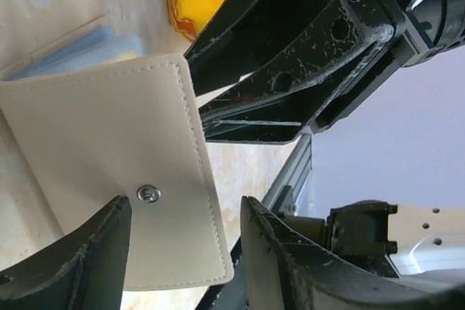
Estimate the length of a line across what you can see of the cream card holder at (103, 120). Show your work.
Real size ~ 12.7 cm
Edge pixels: (68, 35), (193, 286)
Size in pixels = sqrt((193 - 68)**2 + (286 - 35)**2) = 280 px
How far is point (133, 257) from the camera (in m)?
0.163
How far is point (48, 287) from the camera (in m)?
0.065
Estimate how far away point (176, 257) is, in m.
0.164
